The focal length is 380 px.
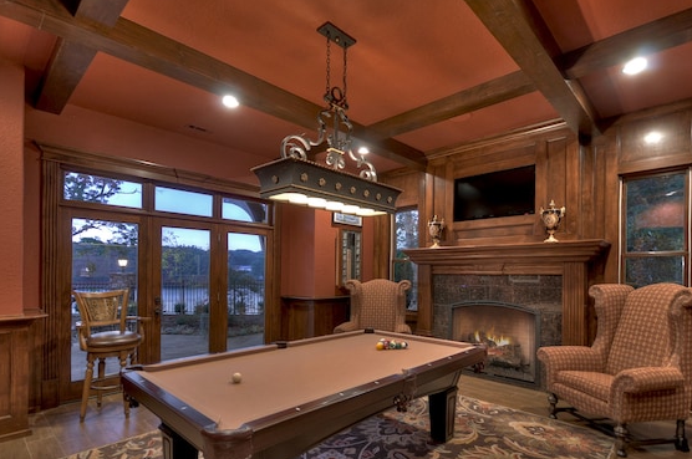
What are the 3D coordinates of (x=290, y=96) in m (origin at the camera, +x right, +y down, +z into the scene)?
(-0.53, -1.25, 3.56)

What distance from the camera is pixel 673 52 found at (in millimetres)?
3034

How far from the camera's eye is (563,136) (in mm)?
4400

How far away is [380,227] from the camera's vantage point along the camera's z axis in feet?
20.7

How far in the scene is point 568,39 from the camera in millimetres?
2839

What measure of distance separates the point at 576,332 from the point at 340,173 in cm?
329

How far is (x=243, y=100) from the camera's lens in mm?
3264

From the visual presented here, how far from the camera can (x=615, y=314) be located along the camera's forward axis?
3.66 metres

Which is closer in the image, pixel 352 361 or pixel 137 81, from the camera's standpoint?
pixel 352 361

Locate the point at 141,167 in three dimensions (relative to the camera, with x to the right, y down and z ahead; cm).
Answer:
(-237, -71, 428)

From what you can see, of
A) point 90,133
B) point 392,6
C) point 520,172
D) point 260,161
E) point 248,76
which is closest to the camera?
point 392,6

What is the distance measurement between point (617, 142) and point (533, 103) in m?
1.08

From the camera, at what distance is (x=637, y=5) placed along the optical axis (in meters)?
2.48

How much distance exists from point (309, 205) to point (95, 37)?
5.67 ft

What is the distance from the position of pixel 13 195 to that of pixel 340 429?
10.4ft

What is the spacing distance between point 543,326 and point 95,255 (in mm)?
5112

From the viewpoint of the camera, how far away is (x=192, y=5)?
2398 mm

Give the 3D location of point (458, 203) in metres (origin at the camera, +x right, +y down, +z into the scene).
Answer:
(1.56, -0.36, 5.29)

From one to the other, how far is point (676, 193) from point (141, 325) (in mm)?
5717

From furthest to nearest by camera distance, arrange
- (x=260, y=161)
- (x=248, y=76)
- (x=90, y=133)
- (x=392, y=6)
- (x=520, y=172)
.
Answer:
(x=260, y=161) > (x=520, y=172) > (x=90, y=133) > (x=248, y=76) > (x=392, y=6)

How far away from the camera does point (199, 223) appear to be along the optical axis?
192 inches

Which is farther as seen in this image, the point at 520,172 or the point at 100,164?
the point at 520,172

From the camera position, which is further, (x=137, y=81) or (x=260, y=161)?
(x=260, y=161)
